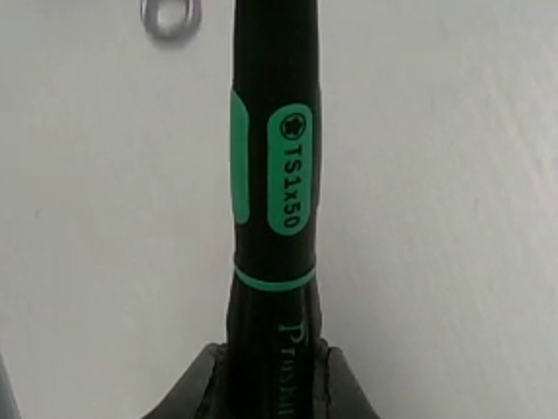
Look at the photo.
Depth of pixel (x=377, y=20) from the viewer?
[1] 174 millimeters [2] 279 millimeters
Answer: [2]
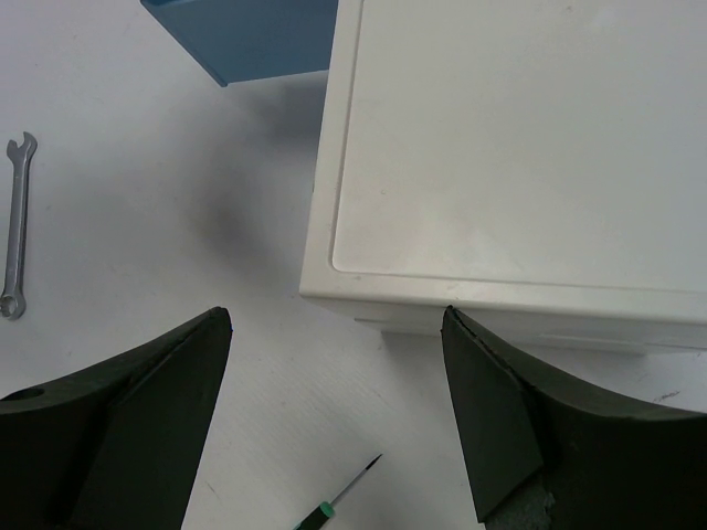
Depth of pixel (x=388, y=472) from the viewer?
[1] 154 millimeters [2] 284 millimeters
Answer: [2]
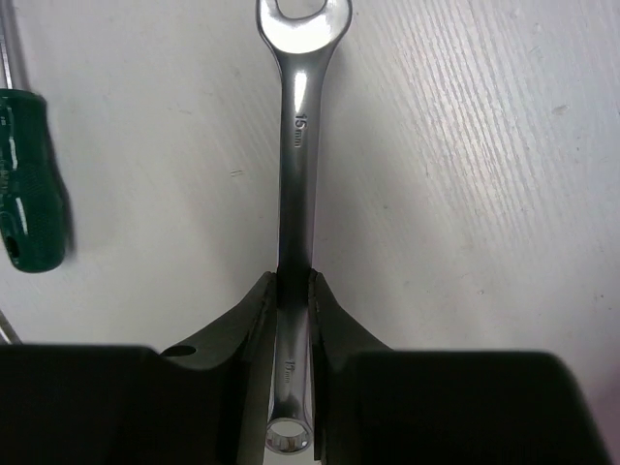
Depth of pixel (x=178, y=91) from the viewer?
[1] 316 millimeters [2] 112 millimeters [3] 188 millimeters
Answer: [3]
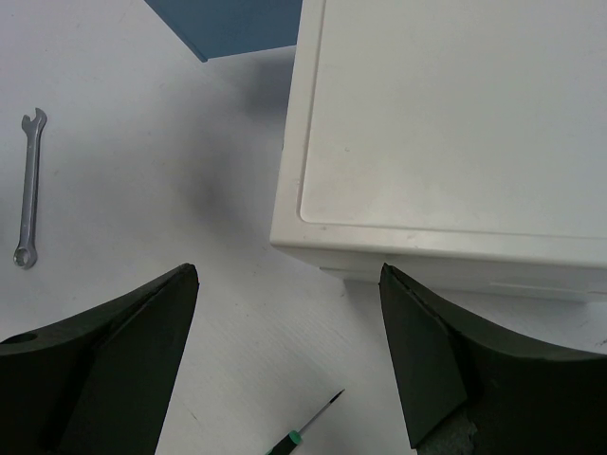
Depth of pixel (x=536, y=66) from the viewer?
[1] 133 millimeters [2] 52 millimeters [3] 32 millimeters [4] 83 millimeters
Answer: [1]
